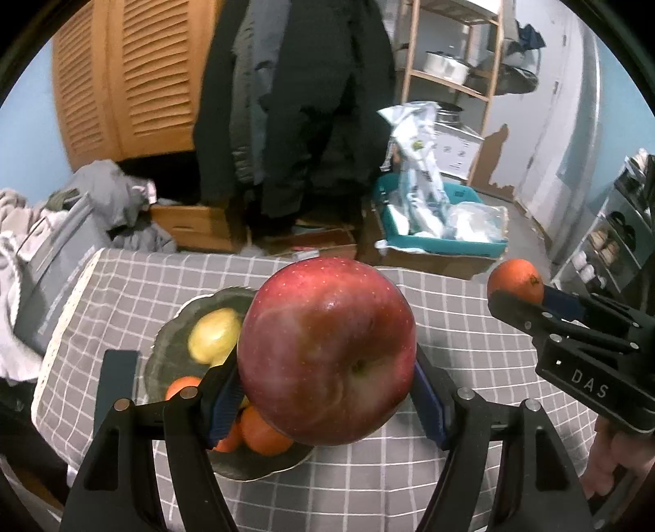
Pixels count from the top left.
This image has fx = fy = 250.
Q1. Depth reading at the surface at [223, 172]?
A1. 537 millimeters

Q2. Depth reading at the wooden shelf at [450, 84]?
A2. 522 millimeters

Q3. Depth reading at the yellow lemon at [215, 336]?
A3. 271 millimeters

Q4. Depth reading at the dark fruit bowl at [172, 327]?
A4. 284 millimeters

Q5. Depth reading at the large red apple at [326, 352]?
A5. 72 millimeters

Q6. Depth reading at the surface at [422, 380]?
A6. 82 millimeters

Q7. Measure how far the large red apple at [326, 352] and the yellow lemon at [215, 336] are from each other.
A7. 242 millimeters

